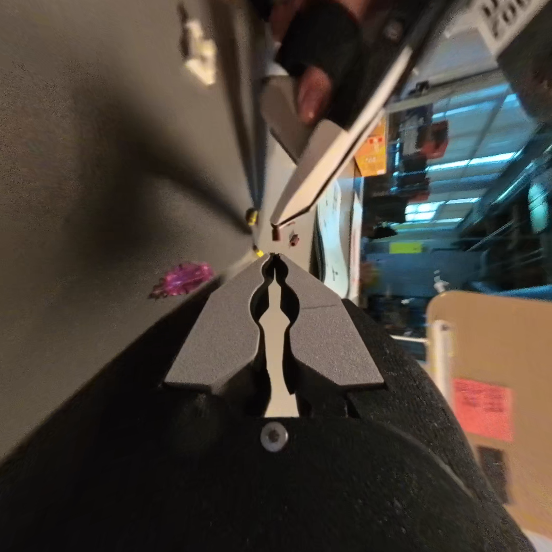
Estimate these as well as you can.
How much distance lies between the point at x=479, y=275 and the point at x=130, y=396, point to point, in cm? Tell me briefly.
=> The point at x=479, y=275 and the point at x=130, y=396 are 647.0 centimetres apart.
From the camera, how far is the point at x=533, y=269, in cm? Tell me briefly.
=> In this image, the depth of the point at x=533, y=269 is roughly 376.0 centimetres.
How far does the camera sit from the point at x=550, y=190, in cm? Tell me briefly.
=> The range from the camera to the point at x=550, y=190 is 313.7 centimetres.
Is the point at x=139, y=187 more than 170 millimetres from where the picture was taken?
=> no
